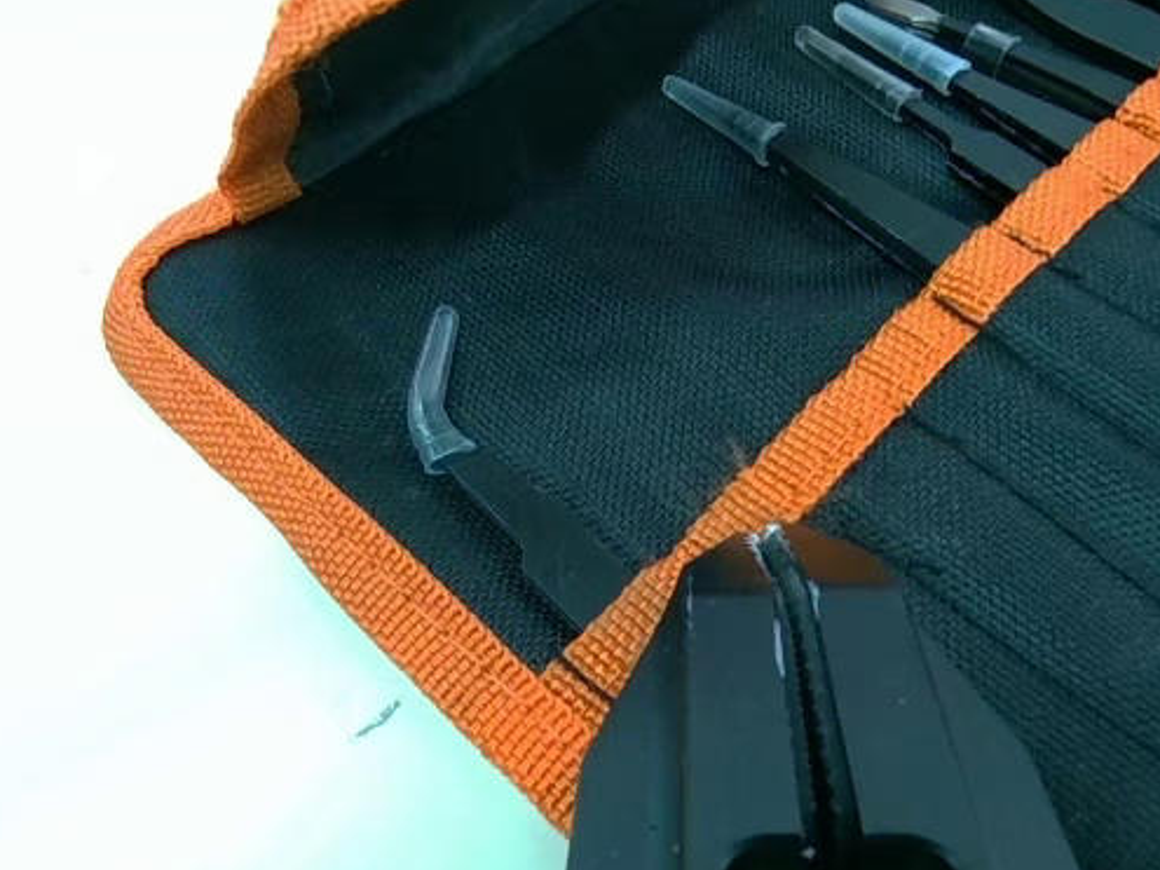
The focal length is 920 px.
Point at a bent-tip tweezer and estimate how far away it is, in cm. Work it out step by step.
Pixel: (1060, 78)
Edges: (865, 0), (1119, 102)
Size in pixels = sqrt((1119 - 865)^2 + (102 - 0)^2) = 274 px
Actual size: about 4.5 cm
Distance = focal length * actual size / size in pixels = 920 * 4.5 / 274 = 15.1 cm
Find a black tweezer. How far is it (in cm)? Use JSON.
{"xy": [903, 226], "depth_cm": 12.6}
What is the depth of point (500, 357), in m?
0.127
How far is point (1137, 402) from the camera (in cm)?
10.9
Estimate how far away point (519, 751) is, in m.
0.102
